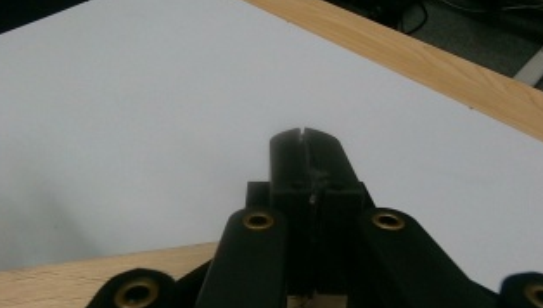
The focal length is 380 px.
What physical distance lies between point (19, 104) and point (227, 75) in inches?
6.92

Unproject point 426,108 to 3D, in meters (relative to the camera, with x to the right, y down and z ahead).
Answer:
(0.127, -0.038, 0.311)

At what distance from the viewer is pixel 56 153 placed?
0.895ft

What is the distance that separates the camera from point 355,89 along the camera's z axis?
12.82 inches

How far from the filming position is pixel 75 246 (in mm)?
225

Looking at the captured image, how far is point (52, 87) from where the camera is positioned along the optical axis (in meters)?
0.322

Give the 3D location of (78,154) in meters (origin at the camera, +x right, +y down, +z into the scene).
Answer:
(-0.142, 0.001, 0.272)

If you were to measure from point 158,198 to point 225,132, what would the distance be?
0.073 metres

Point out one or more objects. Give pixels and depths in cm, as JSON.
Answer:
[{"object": "wooden block", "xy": [28, 305], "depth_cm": 7.3}]

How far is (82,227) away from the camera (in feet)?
0.763

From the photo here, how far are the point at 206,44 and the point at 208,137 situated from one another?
0.129m

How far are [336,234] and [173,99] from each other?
0.857 ft

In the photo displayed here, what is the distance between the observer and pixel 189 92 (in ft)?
1.050

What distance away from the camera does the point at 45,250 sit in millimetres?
222

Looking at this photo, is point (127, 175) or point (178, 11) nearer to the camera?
point (127, 175)

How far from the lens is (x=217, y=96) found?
318 mm

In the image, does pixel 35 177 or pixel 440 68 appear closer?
pixel 35 177

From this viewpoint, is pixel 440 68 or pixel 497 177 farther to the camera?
pixel 440 68
